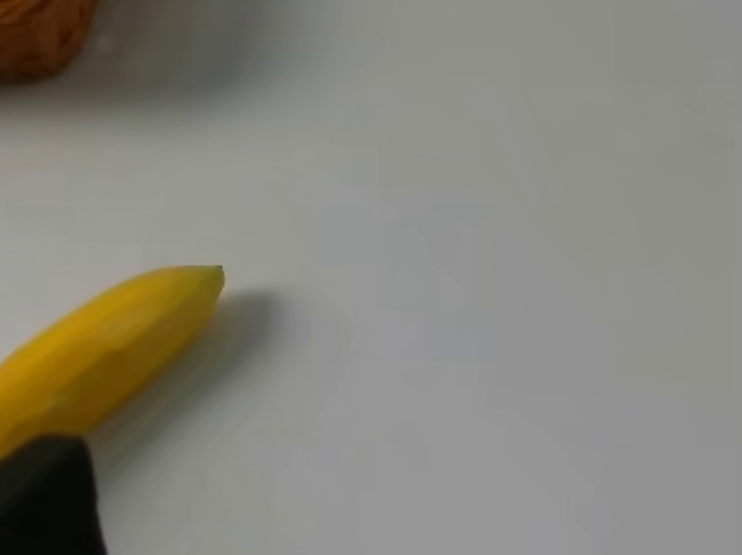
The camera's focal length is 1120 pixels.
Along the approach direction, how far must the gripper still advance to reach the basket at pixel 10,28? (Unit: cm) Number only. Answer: 36
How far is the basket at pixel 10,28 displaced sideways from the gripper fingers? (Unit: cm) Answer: left 20
